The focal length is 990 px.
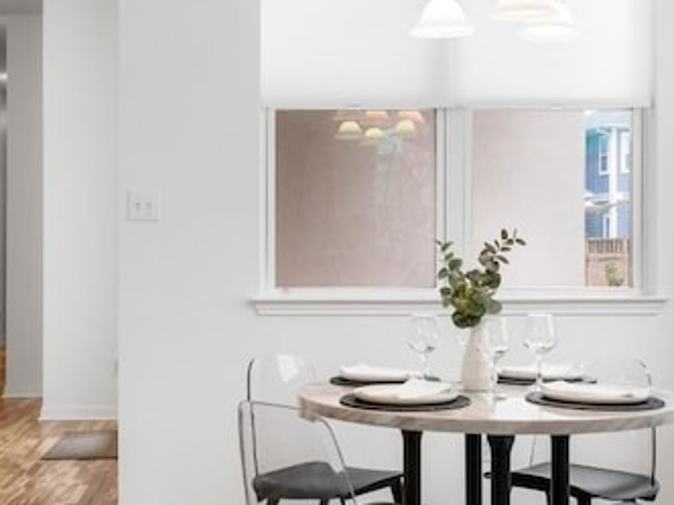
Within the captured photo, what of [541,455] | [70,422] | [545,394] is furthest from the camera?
[70,422]

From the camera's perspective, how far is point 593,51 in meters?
3.97

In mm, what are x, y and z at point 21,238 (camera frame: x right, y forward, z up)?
(-2445, 7532, 110)

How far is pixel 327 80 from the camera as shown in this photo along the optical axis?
393 centimetres

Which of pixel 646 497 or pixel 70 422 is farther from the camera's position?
pixel 70 422

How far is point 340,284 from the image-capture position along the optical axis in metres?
3.99

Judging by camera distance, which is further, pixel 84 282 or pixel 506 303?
pixel 84 282

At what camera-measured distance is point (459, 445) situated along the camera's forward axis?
12.7ft

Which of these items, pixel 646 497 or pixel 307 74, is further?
pixel 307 74

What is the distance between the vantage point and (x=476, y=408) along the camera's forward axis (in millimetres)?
2436

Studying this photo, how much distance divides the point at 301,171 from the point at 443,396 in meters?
1.70

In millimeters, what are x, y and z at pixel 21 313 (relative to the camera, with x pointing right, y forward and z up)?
(-2390, 7366, -461)

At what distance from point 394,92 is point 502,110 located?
44 centimetres

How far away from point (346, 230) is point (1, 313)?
7.81 m

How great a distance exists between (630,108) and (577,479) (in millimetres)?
1670

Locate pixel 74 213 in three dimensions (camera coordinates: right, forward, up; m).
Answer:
(-1.77, 6.54, 0.26)

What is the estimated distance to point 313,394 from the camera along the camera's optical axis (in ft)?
8.70

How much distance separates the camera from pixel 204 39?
12.5 ft

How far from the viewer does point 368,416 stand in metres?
2.35

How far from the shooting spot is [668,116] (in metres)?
3.94

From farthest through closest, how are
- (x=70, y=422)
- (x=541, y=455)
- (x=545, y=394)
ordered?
(x=70, y=422) → (x=541, y=455) → (x=545, y=394)

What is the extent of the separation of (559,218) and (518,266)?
0.26m

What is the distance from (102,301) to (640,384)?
4.33 m
